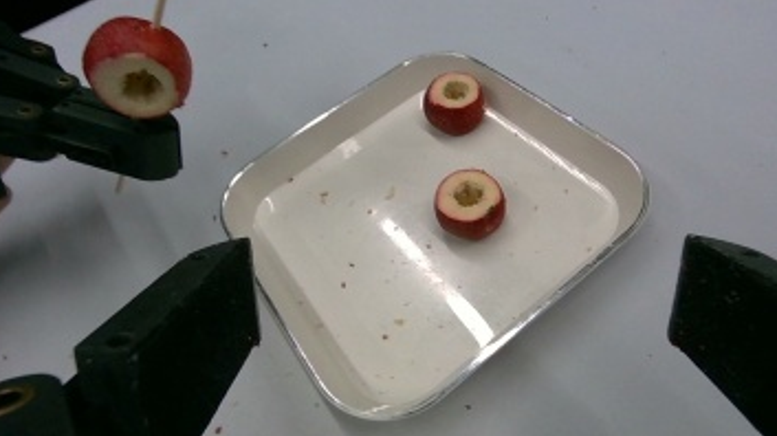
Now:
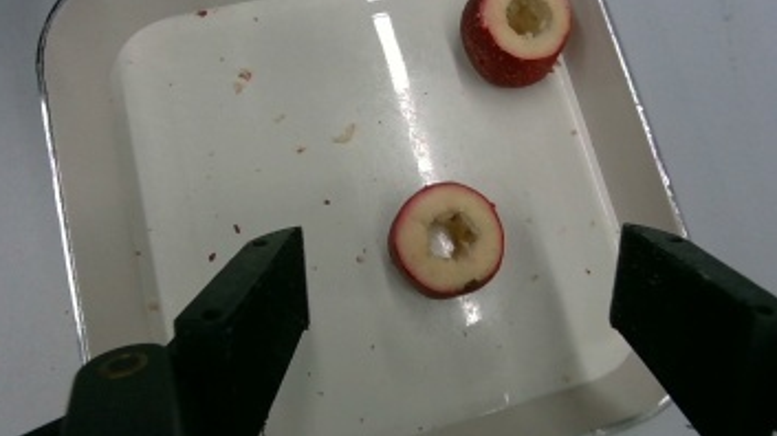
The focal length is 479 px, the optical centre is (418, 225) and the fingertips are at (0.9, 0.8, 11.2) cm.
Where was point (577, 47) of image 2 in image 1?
[492, 96]
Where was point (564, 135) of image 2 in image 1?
[510, 138]
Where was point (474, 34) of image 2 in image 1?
[433, 112]
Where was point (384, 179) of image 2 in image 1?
[421, 203]
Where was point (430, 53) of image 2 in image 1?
[418, 139]
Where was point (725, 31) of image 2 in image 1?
[573, 56]
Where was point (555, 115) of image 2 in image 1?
[500, 131]
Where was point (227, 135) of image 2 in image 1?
[326, 224]
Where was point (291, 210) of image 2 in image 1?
[378, 241]
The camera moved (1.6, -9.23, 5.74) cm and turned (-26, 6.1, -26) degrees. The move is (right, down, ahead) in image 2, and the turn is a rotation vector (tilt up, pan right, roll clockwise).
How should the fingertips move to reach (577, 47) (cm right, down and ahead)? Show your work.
Match in image 1: (492, 96)
Lens distortion: small
Without the rotation = (492, 96) rotated by (26, -6.1, 26) degrees = (569, -126)
Parallax in y = -126 − 47 = -173 px
Pixels from centre = -126 − 225 = -351 px
Depth = (focal length × move down − pixels from centre × move ahead) / parallax = (479 × (-9.23) − (-351) × 5.74) / (-173) = (-4421.17 − (-2014.74)) / (-173) = -2406.43 / (-173) = 13.9 cm
Right of the camera = (x − centre x) × depth / focal length = (577 − 418) × 13.9 / 479 = 4.6 cm
Down from the camera = (y − centre y) × depth / focal length = (47 − 225) × 13.9 / 479 = -5.2 cm
From the fingertips = (right, down, depth) − fingertips = (4.6, -5.2, 13.9) − (0.9, 0.8, 11.2) = (3.7, -6.0, 2.7) cm
Would closing now pinch that exact spot? no
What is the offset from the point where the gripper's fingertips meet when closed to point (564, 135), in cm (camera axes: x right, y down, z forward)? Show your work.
Match in image 1: (510, 138)
Lens distortion: small
Without the rotation = (510, 138) rotated by (26, -6.1, 26) degrees = (559, -61)
Parallax in y = -61 − 135 = -196 px
Pixels from centre = -61 − 225 = -286 px
Depth = (focal length × move down − pixels from centre × move ahead) / parallax = (479 × (-9.23) − (-286) × 5.74) / (-196) = (-4421.17 − (-1641.64)) / (-196) = -2779.53 / (-196) = 14.2 cm
Right of the camera = (x − centre x) × depth / focal length = (564 − 418) × 14.2 / 479 = 4.3 cm
Down from the camera = (y − centre y) × depth / focal length = (135 − 225) × 14.2 / 479 = -2.7 cm
From the fingertips = (right, down, depth) − fingertips = (4.3, -2.7, 14.2) − (0.9, 0.8, 11.2) = (3.4, -3.5, 3.0) cm
Would closing now pinch that exact spot? no
